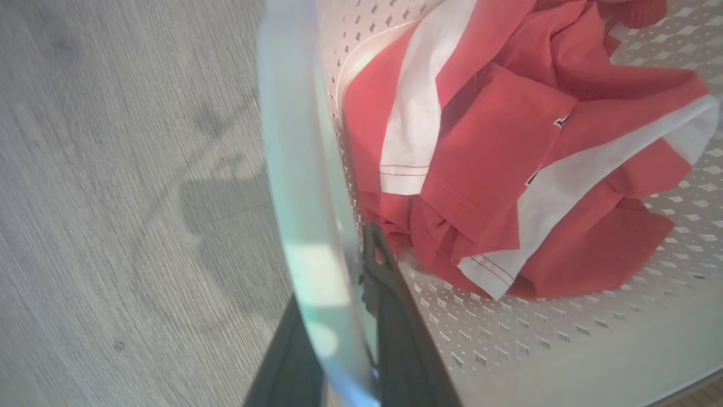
Looking through the camera, the spot at pixel (567, 374) is about 12.0 cm away.
As the crow flies, the spot at pixel (475, 242) to the spot at pixel (449, 191) is 3.3 cm.
The distance between the camera and the spot at pixel (499, 305) comes out to 16.7 cm.
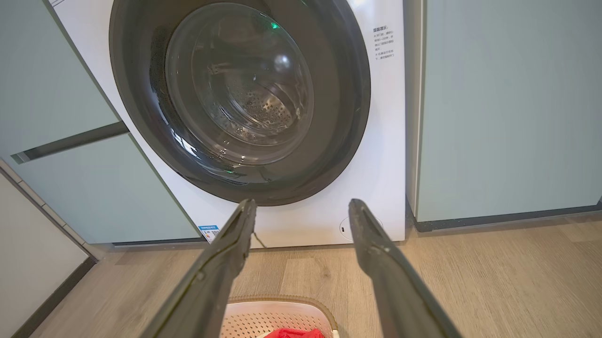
Looking through the camera, the spot at pixel (281, 104) is about 46.2 cm away.
As the crow flies, the spot at pixel (56, 54) to the spot at pixel (75, 235) is 72.6 cm.
The distance between the camera and the spot at pixel (487, 155) comes out to 45.2 cm.
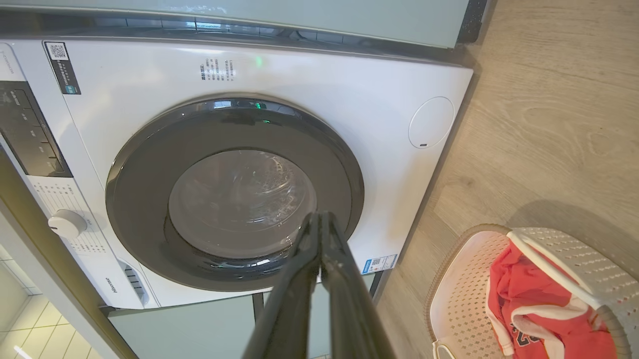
Looking through the camera, the spot at pixel (182, 203) is about 48.8 cm away.
As the crow flies, the spot at pixel (94, 67) to the spot at pixel (262, 244) is 44.8 cm.
The distance between the camera and the spot at pixel (469, 14) comes out to 42.6 cm.
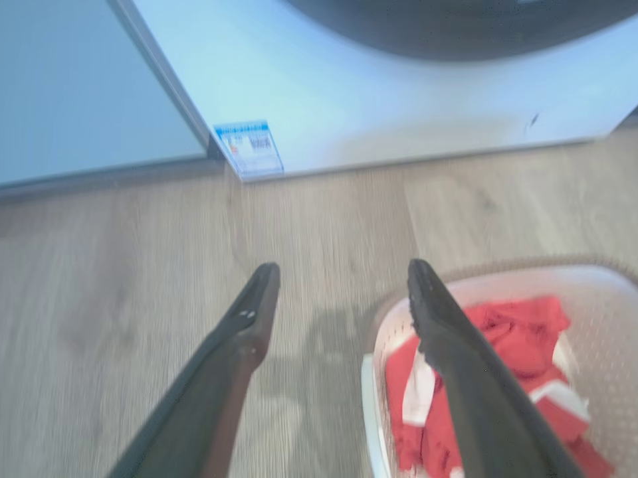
Looking through the camera, the spot at pixel (454, 108) is about 37.9 cm away.
As the crow flies, the spot at pixel (405, 92) to the spot at pixel (358, 111) is 5.8 cm.
The distance between the camera and the spot at pixel (155, 135) comes out to 41.1 cm.
